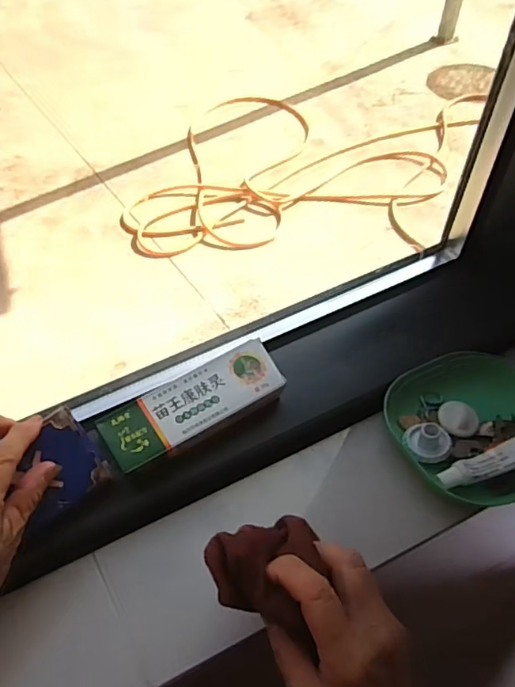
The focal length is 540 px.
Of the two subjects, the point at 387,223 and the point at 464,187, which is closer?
the point at 464,187

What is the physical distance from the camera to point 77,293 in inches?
91.71

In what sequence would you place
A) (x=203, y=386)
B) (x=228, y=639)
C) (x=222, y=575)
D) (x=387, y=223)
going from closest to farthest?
(x=222, y=575), (x=228, y=639), (x=203, y=386), (x=387, y=223)

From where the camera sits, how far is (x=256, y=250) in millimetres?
2538

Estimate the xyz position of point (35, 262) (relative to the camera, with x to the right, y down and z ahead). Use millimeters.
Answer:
(-1030, -348, 2472)

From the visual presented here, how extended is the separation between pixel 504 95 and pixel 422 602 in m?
1.47

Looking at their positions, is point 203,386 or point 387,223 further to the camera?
point 387,223

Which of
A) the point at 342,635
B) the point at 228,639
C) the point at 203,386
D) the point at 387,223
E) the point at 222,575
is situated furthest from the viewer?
the point at 387,223

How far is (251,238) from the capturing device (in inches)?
102.41

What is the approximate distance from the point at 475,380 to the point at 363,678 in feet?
0.91

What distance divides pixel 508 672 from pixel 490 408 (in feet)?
4.20

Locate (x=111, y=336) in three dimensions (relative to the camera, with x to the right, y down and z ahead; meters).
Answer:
(-0.602, -0.010, 2.162)

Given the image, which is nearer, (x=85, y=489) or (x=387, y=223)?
(x=85, y=489)

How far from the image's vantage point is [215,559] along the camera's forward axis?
0.30 metres

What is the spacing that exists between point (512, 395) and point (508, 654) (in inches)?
49.43

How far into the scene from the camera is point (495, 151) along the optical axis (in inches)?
18.47

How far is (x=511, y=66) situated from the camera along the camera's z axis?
0.44 meters

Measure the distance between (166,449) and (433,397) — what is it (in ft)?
0.77

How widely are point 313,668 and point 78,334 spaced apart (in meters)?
2.05

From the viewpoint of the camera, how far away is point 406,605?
5.124ft

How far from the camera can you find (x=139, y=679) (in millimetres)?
321

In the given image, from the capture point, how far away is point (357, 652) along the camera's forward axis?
26.5cm

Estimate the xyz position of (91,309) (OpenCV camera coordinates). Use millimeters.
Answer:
(-713, -126, 2271)
